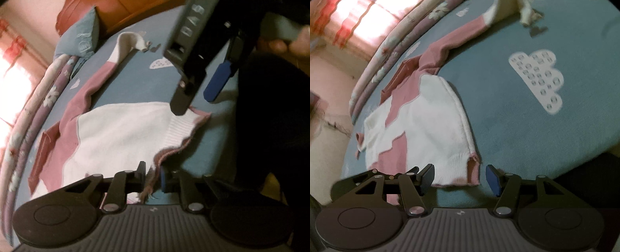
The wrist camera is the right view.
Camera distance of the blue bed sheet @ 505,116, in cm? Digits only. 18.0
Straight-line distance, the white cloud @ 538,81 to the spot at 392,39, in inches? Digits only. 43.4
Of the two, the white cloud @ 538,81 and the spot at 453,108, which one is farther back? spot at 453,108
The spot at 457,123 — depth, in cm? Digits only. 21.7
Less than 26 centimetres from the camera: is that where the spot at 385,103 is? no
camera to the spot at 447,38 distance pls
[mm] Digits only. 325
